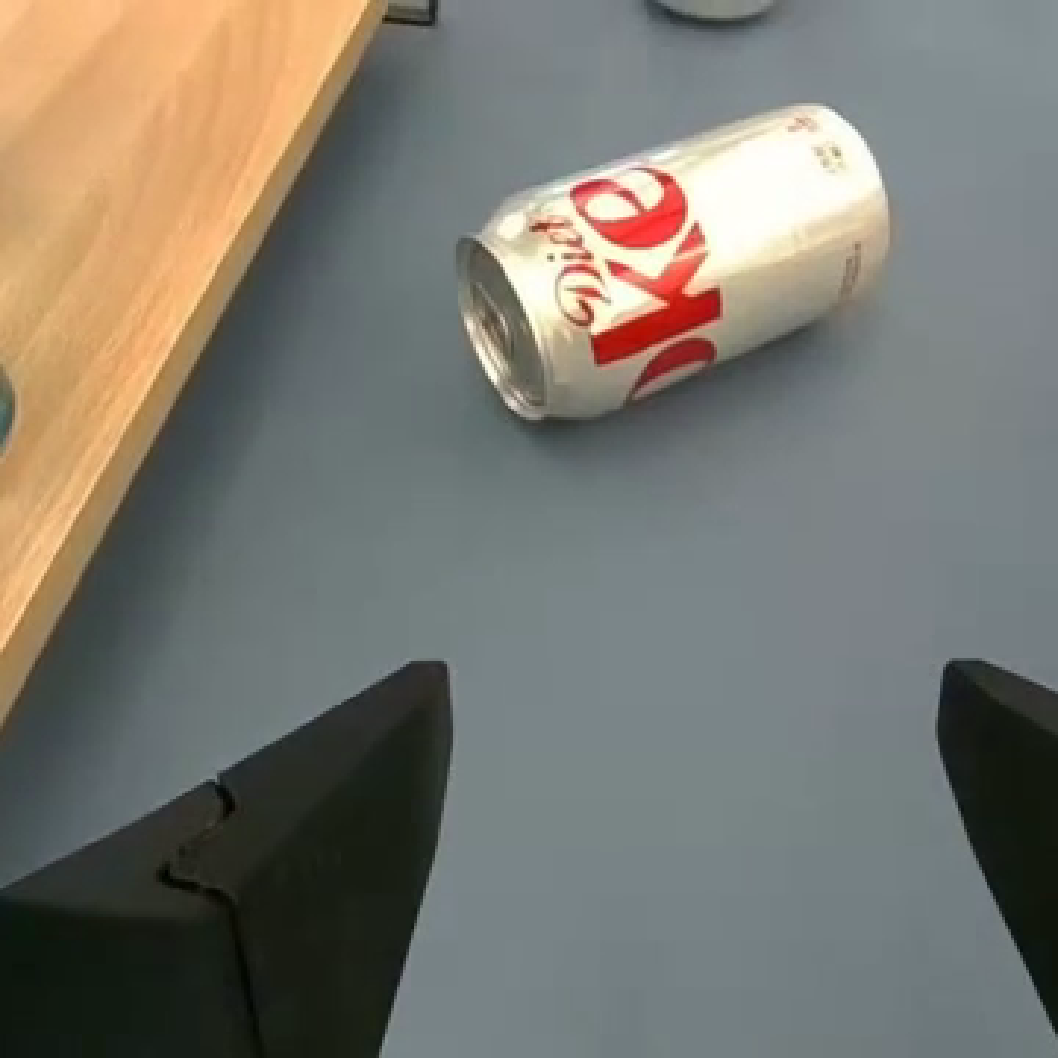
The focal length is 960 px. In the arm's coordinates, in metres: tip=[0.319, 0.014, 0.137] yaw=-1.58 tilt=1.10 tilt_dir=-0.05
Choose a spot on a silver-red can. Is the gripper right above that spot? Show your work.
Silver-red can: at (689, 251)
Going straight down, the gripper lands at: (621, 1019)
Gap right in the picture ≈ 0.013 m
Gap up in the picture ≈ 0.160 m
Picture right, in the arm's axes = (cos(yaw), sin(yaw)) = (cos(-1.58), sin(-1.58)) = (-0.009, -1.000)
Picture up, in the arm's axes = (-sin(yaw), cos(yaw)) = (1.000, -0.009)
Move = gap right × picture right + gap up × picture up = 0.013 × (-0.009, -1.000) + 0.160 × (1.000, -0.009) = (0.160, -0.014) m
Target = tip + move = (0.319, 0.014) + (0.160, -0.014) = (0.479, 0.000) m
Length of the move = √(0.160² + (-0.014)²) = 0.161 m
Lined up (within 0.02 m)? 0.161 ≥ 0.02, so no
